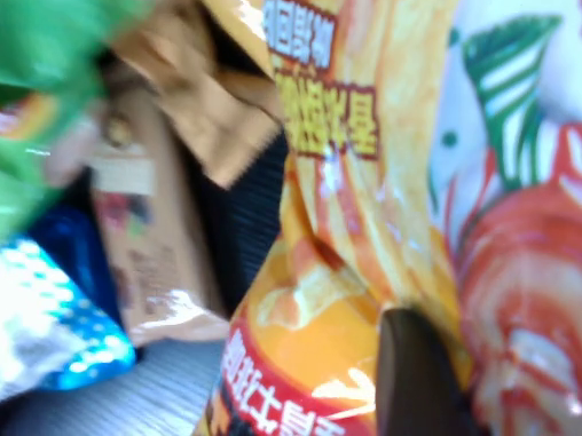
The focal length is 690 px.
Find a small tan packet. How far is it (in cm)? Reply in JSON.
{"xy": [147, 212], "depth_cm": 32.4}
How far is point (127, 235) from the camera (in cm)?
33.0
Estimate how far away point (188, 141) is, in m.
0.31
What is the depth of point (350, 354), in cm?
11.4
